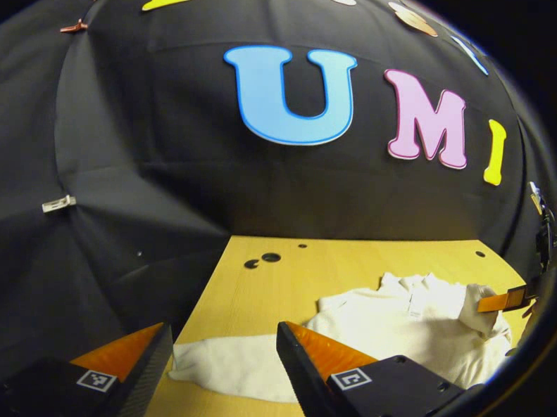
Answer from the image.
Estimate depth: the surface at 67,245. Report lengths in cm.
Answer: 39.2 cm.
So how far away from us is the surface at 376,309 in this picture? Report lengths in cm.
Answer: 38.1 cm.
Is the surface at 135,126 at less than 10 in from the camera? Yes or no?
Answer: No.
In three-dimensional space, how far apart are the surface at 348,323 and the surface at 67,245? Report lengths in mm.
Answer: 699 mm.
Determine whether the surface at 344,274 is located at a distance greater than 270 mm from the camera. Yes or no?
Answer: Yes.
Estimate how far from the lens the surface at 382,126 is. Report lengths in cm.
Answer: 53.7 cm.
